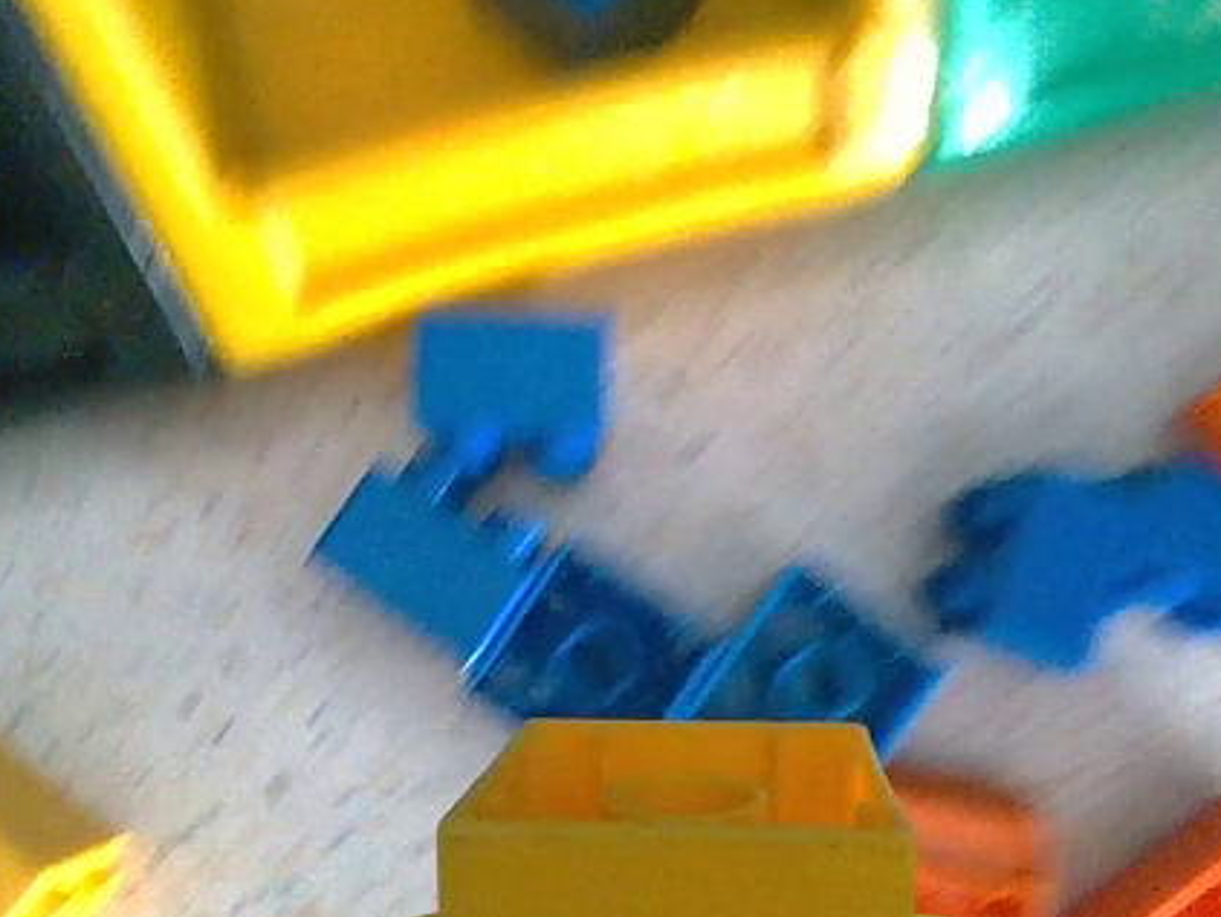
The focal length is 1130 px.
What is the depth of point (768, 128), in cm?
17.8
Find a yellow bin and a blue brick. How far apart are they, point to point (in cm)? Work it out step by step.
Yellow bin: pixel (441, 146), depth ≈ 16.8 cm
Blue brick: pixel (808, 660), depth ≈ 19.3 cm
Difference in the image plane ≈ 9.8 cm
Depth difference = 19.3 − 16.8 = 2.5 cm
Total distance = √(difference in the image plane² + depth difference²) = √(9.8² + 2.5²) = 10.1 cm
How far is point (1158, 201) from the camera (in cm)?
22.3
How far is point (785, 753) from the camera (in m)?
0.098
